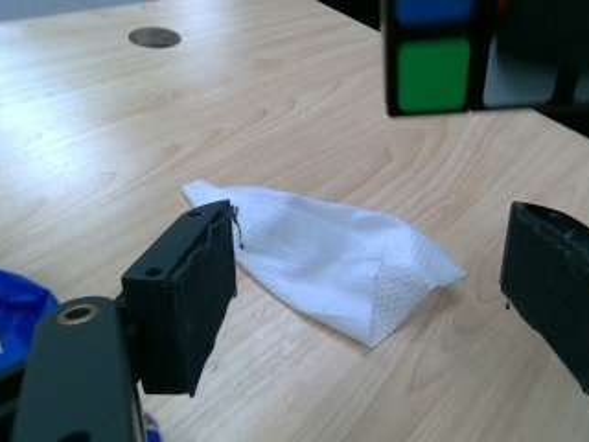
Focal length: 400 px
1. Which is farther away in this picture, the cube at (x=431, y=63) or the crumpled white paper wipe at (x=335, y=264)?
The crumpled white paper wipe.
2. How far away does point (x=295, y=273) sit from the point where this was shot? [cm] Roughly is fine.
23 cm.
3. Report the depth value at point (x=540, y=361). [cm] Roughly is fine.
21 cm.
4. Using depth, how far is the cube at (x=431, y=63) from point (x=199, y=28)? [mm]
426 mm.
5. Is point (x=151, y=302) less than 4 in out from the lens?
Yep.
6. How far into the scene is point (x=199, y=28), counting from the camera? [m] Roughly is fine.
0.44 m.
